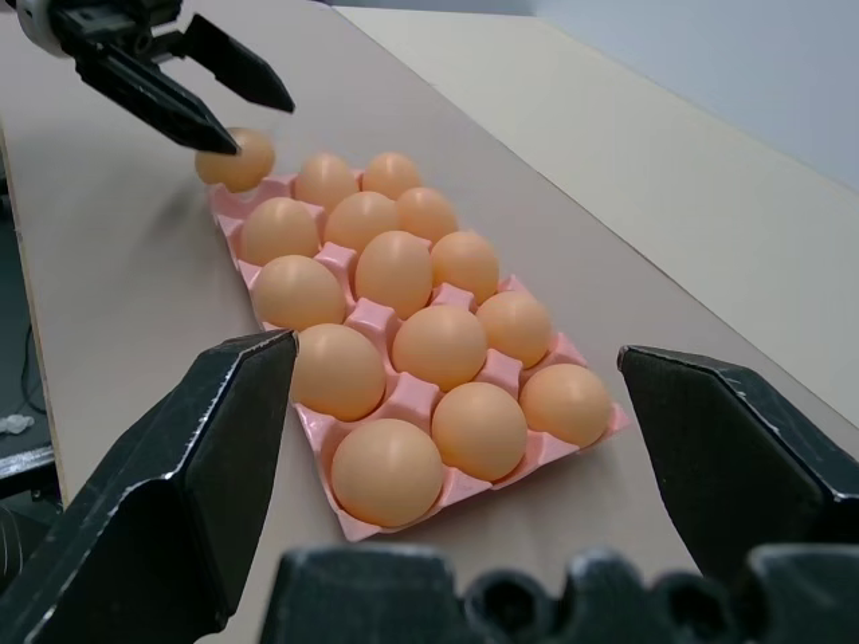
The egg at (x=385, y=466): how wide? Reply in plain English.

In reality, the egg at (x=385, y=466) is 42 millimeters wide.

